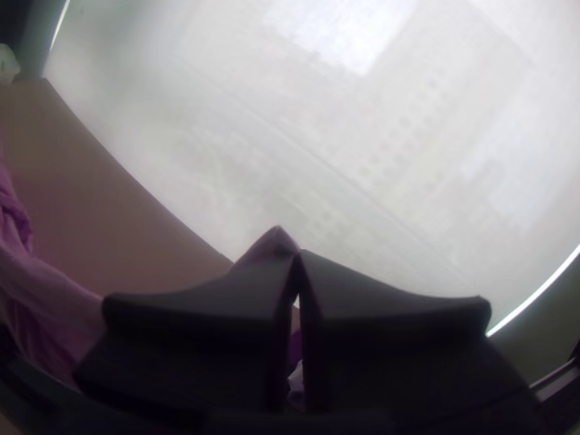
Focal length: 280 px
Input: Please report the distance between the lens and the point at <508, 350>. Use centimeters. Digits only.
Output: 54.3
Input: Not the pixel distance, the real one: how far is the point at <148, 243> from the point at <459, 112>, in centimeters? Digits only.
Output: 63.5
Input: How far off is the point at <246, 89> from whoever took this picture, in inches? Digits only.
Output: 20.9
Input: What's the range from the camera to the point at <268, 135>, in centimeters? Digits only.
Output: 56.3
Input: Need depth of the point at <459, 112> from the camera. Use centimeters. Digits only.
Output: 44.3
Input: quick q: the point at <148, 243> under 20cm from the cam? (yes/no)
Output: no
